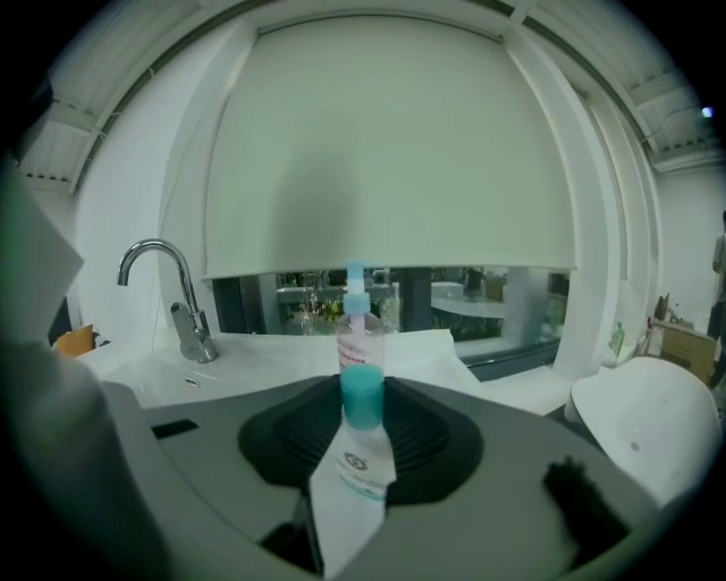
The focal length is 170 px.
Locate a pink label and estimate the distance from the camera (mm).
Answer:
(354, 355), 162 mm

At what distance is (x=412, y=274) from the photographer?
519mm

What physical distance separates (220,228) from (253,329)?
495 mm

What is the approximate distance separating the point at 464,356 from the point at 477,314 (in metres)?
0.44

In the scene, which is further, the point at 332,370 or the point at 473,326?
the point at 473,326

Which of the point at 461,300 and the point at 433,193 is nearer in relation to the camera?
the point at 433,193

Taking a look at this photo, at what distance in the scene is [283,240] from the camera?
1.507ft

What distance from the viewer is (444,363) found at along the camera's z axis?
0.862 ft

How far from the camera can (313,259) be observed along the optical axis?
466 mm

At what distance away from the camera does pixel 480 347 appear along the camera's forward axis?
3.098 ft

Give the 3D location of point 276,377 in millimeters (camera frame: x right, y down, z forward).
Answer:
(-151, 145, 255)

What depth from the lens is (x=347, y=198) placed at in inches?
17.18

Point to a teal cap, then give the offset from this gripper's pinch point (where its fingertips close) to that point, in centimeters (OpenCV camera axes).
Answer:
(363, 396), offset (0.7, 1.1, -1.1)

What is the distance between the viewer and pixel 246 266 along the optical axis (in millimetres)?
475

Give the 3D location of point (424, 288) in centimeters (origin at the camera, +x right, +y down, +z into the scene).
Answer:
(19.4, -1.3, 52.4)

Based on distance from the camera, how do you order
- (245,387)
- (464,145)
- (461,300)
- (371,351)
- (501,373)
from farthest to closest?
(461,300) > (501,373) > (464,145) > (245,387) > (371,351)

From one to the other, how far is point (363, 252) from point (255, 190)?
0.40 metres

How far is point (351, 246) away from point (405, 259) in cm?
15.5

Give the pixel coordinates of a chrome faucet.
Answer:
[199,339]

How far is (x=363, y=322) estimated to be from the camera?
165mm
